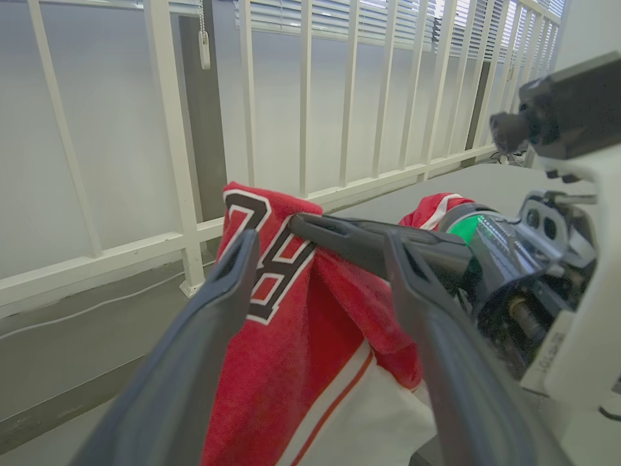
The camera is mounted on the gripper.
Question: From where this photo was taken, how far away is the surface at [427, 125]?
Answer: 153.5cm.

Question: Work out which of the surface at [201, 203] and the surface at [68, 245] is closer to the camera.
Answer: The surface at [68, 245] is closer.

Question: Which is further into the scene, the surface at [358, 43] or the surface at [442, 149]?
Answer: The surface at [442, 149] is farther.

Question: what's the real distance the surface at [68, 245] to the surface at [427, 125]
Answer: Somewhere around 151.9cm.

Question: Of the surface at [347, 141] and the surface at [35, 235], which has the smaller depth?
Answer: The surface at [35, 235] is in front.

